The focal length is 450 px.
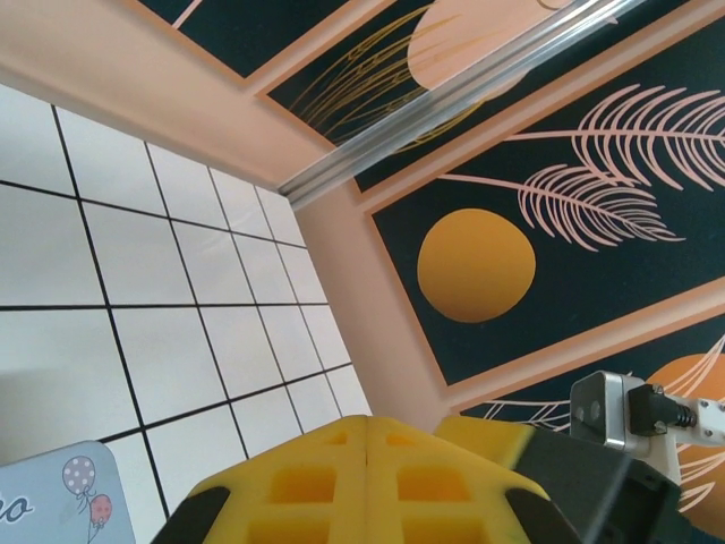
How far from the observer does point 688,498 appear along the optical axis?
57.4 centimetres

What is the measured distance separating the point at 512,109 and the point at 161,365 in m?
0.60

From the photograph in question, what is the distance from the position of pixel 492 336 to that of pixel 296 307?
0.30 meters

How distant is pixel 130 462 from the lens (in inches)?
12.41

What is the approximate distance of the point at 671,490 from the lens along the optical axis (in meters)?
0.16

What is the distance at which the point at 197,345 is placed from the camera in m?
0.42

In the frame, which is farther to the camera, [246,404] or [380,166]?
[380,166]

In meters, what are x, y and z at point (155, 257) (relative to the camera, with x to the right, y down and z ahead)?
(-0.196, -0.016, 0.427)

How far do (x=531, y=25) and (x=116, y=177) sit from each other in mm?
592

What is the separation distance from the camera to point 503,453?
0.535 feet

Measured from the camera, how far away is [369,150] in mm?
754

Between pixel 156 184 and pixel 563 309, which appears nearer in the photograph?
pixel 156 184

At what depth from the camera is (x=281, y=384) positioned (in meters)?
0.51

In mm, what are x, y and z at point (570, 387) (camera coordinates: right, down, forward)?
(299, 160, 633)

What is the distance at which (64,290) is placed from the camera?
1.079ft

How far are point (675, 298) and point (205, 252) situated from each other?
60.1 centimetres

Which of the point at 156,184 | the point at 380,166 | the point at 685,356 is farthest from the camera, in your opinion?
the point at 380,166
